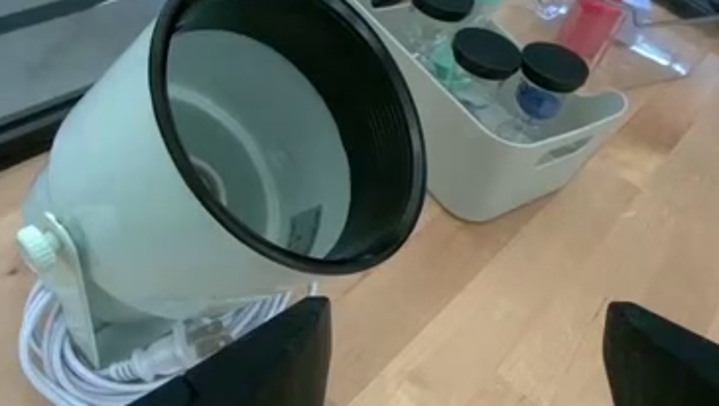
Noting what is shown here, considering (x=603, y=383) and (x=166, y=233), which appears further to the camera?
(x=603, y=383)

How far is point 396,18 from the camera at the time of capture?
1.621 ft

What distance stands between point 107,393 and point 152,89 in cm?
16.5

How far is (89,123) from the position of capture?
0.715ft

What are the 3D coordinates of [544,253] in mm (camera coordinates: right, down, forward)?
(129, 35, 434)

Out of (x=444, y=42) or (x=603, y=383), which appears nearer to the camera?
(x=603, y=383)

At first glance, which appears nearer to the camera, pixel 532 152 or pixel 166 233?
pixel 166 233

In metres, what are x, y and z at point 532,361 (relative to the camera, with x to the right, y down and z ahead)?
(0.103, 0.094, 0.371)

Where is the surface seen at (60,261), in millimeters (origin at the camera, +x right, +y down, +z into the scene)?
(-107, 21, 236)

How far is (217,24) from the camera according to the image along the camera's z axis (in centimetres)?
23.7

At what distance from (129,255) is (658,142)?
1.612 ft

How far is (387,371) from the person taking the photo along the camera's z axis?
34.6cm

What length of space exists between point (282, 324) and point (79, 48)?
185.6 cm

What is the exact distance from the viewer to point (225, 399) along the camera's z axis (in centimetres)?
6.9

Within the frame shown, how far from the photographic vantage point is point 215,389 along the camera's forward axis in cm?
7.2

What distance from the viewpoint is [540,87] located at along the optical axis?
0.40m

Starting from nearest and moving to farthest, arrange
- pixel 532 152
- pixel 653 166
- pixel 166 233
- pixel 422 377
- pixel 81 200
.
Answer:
pixel 166 233, pixel 81 200, pixel 422 377, pixel 532 152, pixel 653 166

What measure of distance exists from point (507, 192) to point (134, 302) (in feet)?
0.83

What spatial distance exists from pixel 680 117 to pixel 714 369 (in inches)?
23.50

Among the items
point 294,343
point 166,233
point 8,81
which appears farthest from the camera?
point 8,81

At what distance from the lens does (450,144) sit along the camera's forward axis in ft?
1.32

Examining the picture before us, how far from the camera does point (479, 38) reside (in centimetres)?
40.8

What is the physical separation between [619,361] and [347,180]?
0.596ft
